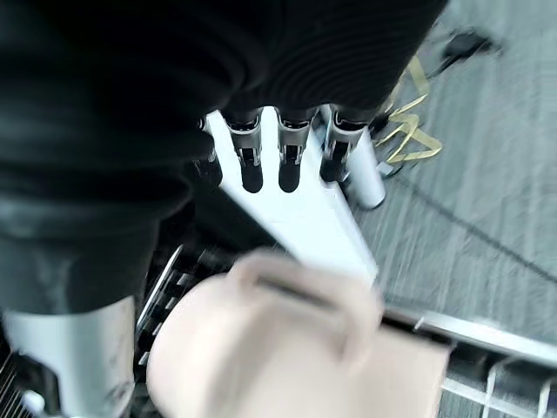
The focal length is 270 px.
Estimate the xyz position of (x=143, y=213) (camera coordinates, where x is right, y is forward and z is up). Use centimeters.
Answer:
(-2.6, 5.8, 0.2)

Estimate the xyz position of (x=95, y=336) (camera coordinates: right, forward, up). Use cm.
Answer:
(-4.0, 6.5, -2.7)

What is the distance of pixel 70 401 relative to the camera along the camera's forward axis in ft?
0.225

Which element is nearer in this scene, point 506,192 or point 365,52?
point 365,52

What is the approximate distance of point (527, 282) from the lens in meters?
0.518

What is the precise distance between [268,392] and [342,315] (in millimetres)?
50

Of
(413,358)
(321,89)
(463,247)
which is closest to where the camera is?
(321,89)

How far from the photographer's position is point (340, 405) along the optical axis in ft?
0.389

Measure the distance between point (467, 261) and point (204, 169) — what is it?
0.643 m

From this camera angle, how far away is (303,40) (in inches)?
2.23

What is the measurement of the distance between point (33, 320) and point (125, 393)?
0.037 m

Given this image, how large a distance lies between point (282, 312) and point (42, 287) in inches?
4.38

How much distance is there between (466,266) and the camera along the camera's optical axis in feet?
1.904

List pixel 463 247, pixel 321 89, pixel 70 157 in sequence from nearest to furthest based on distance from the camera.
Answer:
1. pixel 70 157
2. pixel 321 89
3. pixel 463 247

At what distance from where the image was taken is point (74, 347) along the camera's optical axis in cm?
6.3

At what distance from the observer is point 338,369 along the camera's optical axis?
0.127 m

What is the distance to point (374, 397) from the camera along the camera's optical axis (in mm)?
117

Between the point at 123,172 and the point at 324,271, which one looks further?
the point at 324,271

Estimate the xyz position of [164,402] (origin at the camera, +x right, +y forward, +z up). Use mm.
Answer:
(-50, 137, -89)

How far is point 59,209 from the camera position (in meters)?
0.051

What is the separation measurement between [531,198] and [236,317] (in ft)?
2.360

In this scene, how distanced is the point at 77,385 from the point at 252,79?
0.084m

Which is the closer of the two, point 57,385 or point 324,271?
point 57,385
